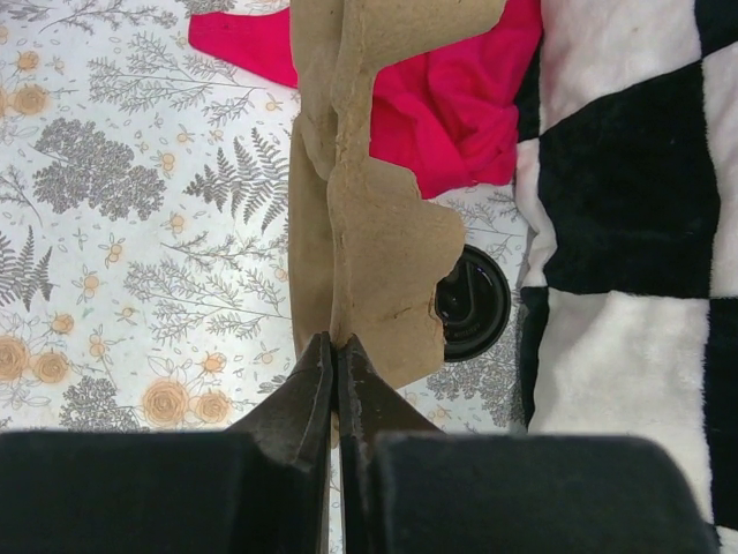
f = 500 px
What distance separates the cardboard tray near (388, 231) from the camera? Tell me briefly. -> About 14.4cm.
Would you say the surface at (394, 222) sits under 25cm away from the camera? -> Yes.
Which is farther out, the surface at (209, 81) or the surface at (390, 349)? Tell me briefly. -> The surface at (209, 81), I'd say.
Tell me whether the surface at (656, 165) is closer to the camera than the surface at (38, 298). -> Yes.
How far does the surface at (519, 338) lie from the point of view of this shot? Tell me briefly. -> I'd estimate 47.0cm.
